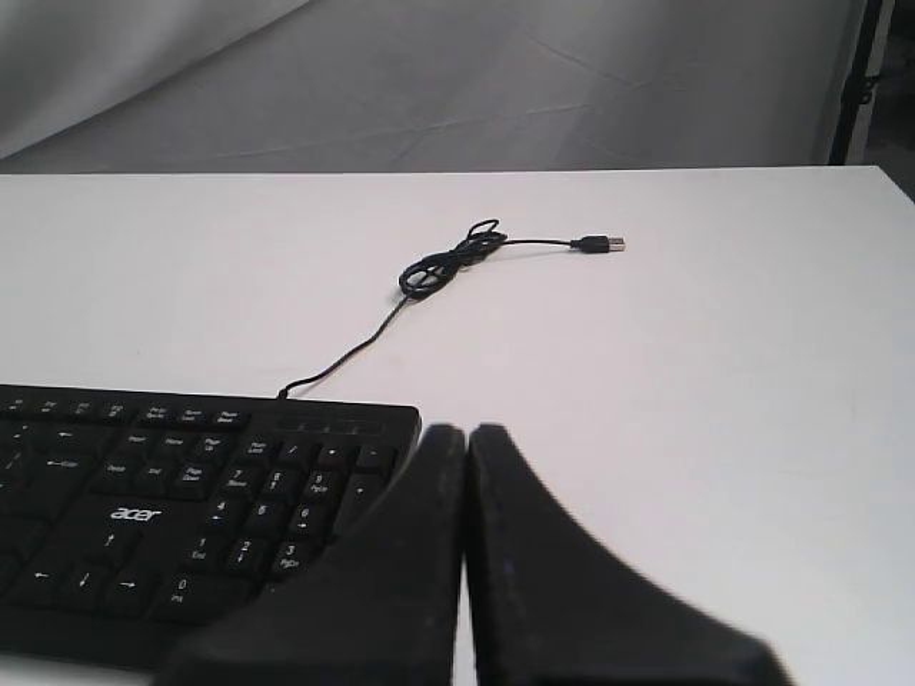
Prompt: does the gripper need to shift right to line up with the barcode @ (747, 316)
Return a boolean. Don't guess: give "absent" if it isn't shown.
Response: absent

Prompt: Tell me how much farther the gripper must advance to line up with the keyboard @ (188, 516). Roughly is fine. Don't guess: give "absent" if it isn't shown.
Response: 15 cm

